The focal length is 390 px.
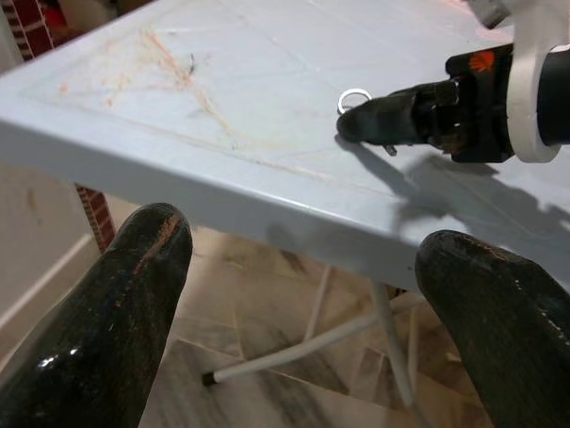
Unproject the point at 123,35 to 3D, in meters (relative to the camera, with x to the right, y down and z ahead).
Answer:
(-0.154, -0.171, 0.364)

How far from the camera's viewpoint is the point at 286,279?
1.050 m

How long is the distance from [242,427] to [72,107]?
759 millimetres

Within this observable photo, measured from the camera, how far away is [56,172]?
0.268 metres

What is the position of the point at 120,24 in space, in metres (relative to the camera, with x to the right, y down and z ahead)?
(-0.165, -0.191, 0.381)

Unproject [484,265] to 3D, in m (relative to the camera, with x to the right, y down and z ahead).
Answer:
(0.041, 0.011, 0.079)

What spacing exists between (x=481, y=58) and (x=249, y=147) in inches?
5.60

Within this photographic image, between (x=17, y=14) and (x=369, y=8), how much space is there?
590 millimetres

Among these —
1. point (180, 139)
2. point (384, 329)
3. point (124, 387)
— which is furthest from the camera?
point (384, 329)

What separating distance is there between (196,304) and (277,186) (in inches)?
32.21

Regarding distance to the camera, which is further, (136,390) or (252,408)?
(252,408)

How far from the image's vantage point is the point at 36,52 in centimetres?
69.4

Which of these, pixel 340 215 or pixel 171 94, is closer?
pixel 340 215

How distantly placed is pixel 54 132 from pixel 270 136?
142 mm

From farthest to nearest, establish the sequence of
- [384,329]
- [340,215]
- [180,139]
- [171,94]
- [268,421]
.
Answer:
[268,421], [384,329], [171,94], [180,139], [340,215]

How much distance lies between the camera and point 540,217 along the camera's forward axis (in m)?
0.221

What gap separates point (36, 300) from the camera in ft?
2.932

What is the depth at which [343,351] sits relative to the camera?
922 millimetres

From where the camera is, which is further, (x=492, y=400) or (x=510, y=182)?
(x=510, y=182)

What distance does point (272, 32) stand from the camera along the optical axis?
40.2cm

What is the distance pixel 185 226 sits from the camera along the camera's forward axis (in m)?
0.096

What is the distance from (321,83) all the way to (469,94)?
0.481ft

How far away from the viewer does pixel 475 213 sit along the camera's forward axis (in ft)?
0.723
